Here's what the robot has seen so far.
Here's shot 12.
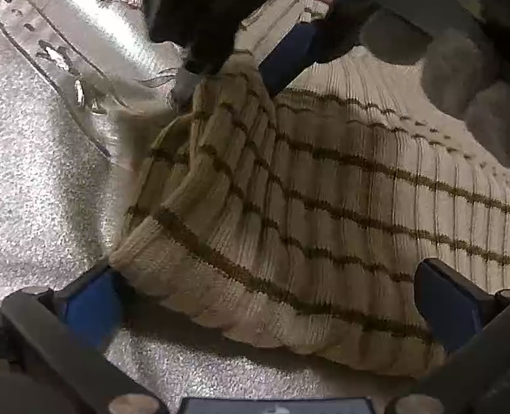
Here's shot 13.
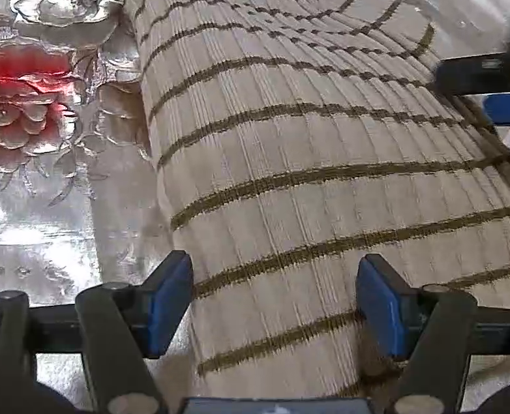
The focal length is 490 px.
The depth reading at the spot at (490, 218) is 195 mm.
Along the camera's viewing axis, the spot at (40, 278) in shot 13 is 176 mm out.
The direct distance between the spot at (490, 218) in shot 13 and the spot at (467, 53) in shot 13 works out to 206 mm.
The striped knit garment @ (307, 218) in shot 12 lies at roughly 173 mm from the camera.
